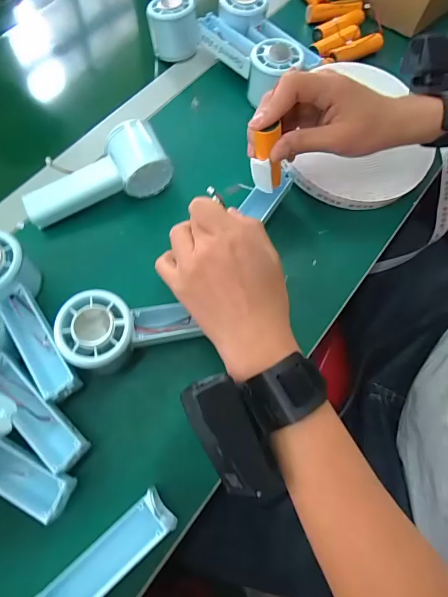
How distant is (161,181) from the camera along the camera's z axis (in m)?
0.365

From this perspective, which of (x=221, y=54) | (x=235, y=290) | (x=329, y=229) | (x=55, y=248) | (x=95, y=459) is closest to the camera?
(x=235, y=290)

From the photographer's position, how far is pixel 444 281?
472 millimetres

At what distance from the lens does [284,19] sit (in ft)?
1.626

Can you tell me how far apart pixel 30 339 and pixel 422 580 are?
299 mm

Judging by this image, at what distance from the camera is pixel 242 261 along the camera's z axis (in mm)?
261

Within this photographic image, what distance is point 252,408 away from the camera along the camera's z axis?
0.245 metres

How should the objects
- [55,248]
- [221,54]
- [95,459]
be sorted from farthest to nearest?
[221,54] → [55,248] → [95,459]

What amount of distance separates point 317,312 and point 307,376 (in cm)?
12.6

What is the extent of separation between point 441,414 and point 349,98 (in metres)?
0.278

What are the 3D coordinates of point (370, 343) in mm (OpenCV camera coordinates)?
(156, 44, 438)

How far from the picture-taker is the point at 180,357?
1.081ft

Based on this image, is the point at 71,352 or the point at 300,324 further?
the point at 300,324

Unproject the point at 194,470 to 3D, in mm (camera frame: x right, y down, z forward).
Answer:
(-26, 131, 308)

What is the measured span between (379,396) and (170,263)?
271mm

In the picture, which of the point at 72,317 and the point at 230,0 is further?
the point at 230,0

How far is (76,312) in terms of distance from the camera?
274 mm

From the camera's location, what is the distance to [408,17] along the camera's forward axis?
467 mm

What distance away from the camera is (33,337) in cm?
30.6

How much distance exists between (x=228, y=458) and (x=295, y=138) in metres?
0.235

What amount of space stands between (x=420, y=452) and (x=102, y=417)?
0.281 metres

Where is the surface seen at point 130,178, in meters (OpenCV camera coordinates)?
(-0.093, -0.119, 0.339)
